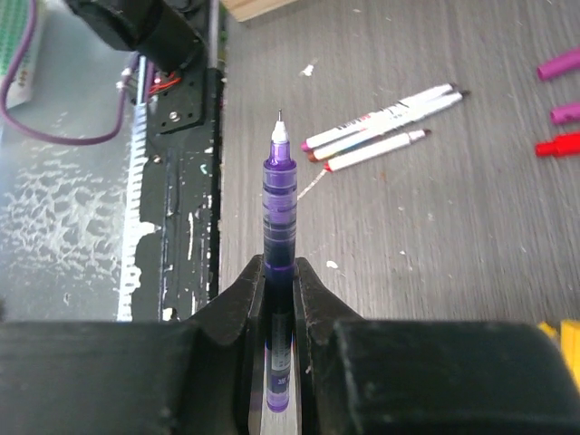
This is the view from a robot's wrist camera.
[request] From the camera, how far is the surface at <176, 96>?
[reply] 16.2 inches
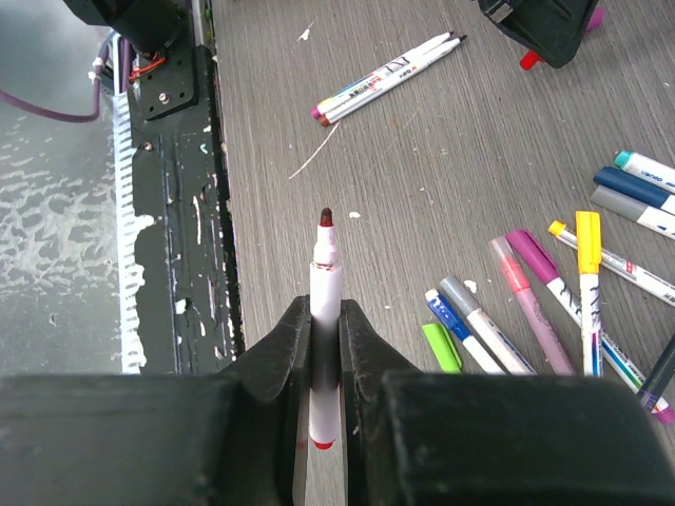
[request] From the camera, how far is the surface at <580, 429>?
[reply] 1.2 inches
